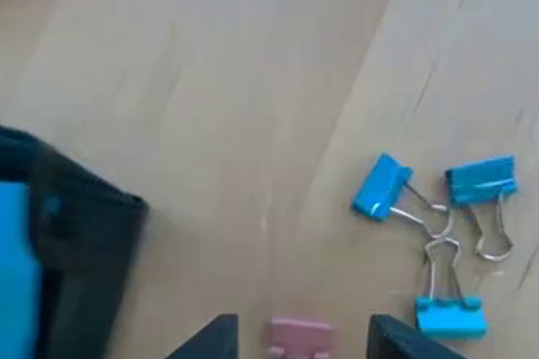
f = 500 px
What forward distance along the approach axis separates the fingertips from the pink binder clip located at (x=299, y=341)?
Roughly 1.6 cm.
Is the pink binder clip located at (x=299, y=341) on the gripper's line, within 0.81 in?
Yes.
